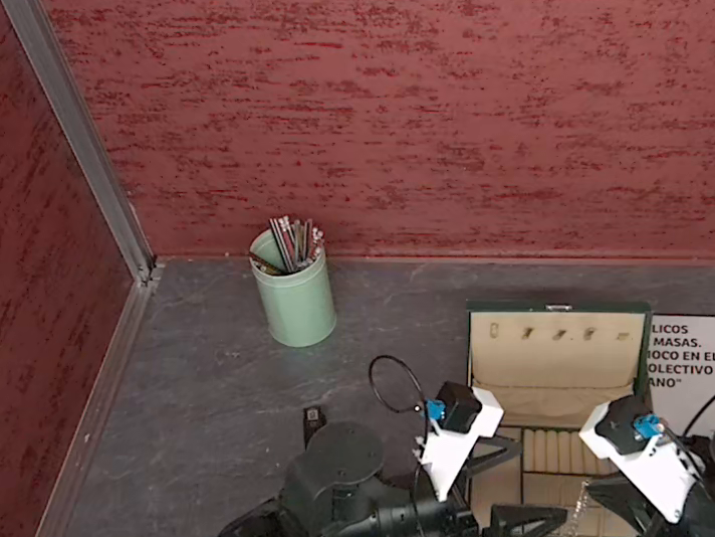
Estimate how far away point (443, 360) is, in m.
1.101
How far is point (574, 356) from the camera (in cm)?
93.7
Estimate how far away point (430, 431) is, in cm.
58.0
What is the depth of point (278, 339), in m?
1.123
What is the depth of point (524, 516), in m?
0.583
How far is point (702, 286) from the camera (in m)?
1.213
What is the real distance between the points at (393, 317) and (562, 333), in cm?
34.6
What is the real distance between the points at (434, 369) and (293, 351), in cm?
21.8
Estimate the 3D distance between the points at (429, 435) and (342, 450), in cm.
7.7
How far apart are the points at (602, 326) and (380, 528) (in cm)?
44.9
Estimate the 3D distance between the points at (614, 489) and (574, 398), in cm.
38.8
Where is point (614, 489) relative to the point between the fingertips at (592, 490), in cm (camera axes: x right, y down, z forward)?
0.9, -1.0, -4.2
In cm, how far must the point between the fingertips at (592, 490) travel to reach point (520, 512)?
7.5
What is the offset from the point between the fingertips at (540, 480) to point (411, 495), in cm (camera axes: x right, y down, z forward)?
-11.6, 1.1, -1.1
